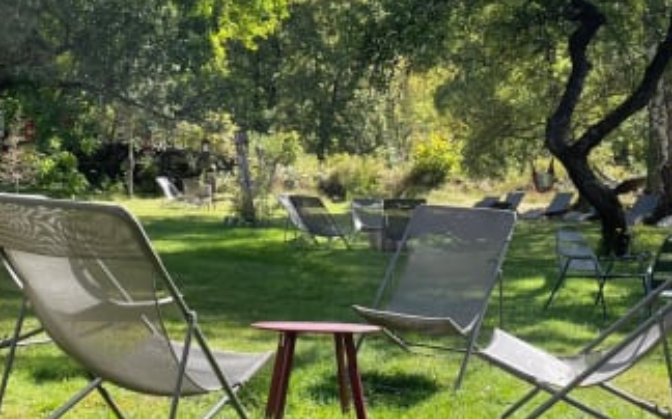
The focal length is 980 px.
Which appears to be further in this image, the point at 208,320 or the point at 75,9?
the point at 75,9

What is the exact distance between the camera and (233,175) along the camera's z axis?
2907cm

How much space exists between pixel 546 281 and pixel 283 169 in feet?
48.9

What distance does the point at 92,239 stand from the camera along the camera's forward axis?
3.33 m

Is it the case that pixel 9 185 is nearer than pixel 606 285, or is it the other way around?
pixel 606 285

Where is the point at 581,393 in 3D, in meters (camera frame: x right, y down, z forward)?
(1.31, 0.98, 5.27)

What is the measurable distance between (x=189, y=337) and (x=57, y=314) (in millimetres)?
467

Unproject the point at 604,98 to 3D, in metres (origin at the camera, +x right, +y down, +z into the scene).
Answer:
(5.38, -2.22, 19.55)

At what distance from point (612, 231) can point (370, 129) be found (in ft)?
69.8

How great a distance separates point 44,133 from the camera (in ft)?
35.6

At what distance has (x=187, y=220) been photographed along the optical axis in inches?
715

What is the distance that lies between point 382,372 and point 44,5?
5.50m

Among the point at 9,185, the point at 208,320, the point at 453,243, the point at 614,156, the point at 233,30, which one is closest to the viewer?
the point at 453,243

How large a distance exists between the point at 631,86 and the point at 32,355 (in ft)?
49.8

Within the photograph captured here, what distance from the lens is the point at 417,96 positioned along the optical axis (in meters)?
38.9

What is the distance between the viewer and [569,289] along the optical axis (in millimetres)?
10224

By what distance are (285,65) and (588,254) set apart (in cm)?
2572

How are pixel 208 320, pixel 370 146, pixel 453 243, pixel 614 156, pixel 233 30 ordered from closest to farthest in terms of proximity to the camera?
pixel 453 243, pixel 208 320, pixel 233 30, pixel 614 156, pixel 370 146

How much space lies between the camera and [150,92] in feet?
33.1

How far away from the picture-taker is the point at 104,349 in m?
3.54

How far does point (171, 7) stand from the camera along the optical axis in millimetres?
10599

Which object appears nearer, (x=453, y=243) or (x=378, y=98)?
(x=453, y=243)

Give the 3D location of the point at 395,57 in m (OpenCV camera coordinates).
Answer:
(0.81, -2.10, 13.42)
